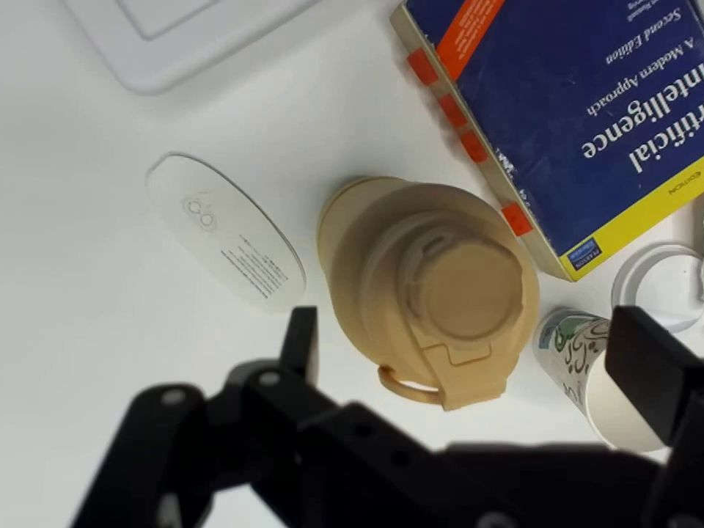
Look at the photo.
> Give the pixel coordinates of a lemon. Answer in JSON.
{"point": null}
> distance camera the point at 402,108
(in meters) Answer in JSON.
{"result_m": 0.421}
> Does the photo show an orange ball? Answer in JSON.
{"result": false}
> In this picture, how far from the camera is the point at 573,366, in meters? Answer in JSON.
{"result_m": 0.378}
